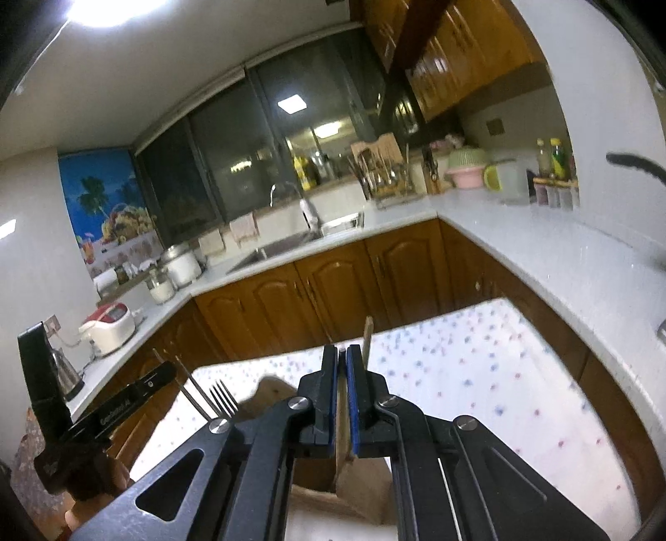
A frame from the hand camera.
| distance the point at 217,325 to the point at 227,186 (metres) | 1.087 |
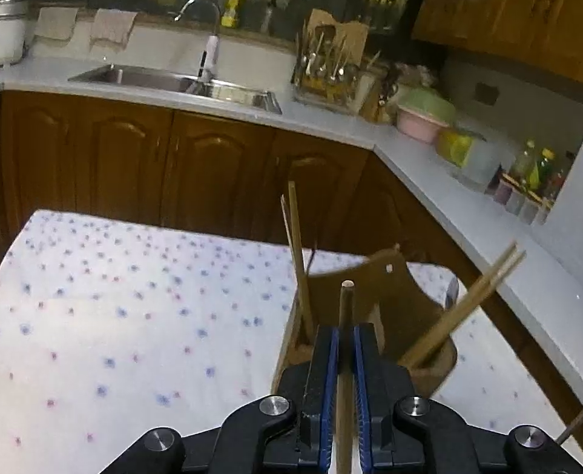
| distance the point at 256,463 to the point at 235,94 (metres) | 1.498 |
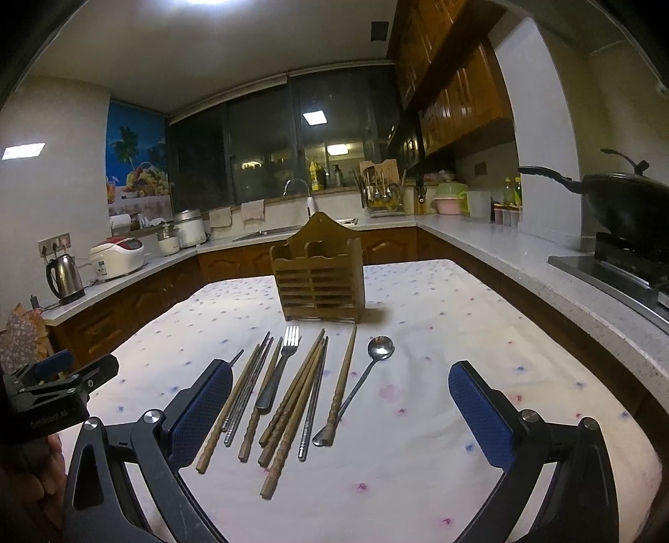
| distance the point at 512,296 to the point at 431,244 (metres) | 0.690 |
